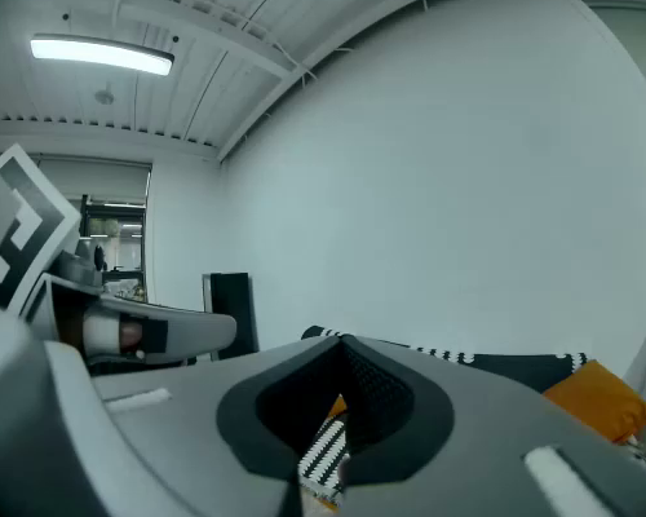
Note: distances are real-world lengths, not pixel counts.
The direct distance between the spot at pixel 178,288 and the spot at pixel 389,253 works out to 2.57m.
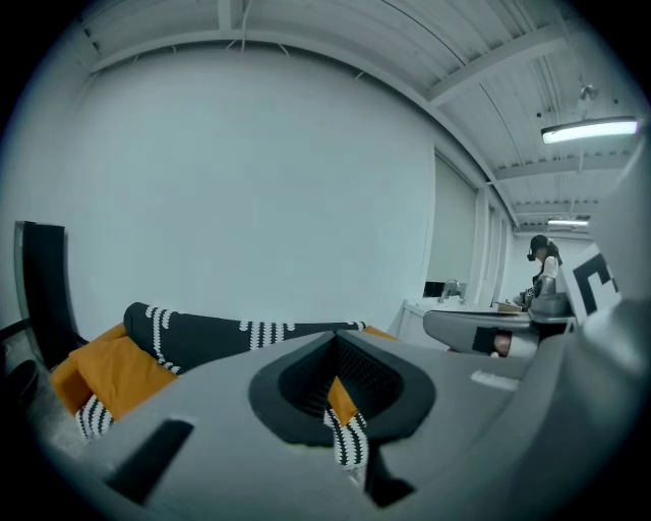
The direct distance between the spot at pixel 428,241 and the spot at pixel 248,215 works out to 1.42m.
